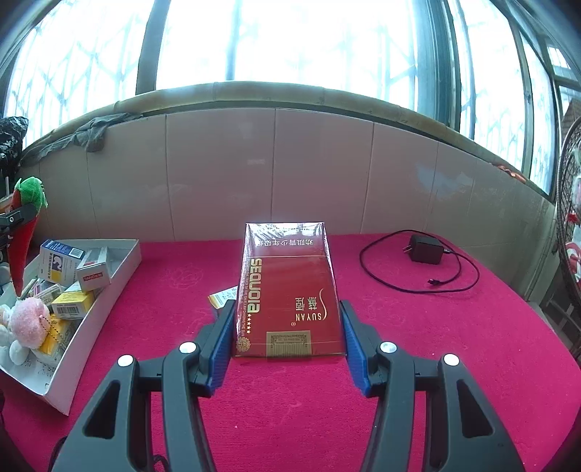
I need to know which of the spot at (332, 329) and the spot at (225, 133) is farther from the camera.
The spot at (225, 133).
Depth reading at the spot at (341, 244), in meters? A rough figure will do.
0.43m.
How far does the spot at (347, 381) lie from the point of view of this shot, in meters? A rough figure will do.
0.18m.
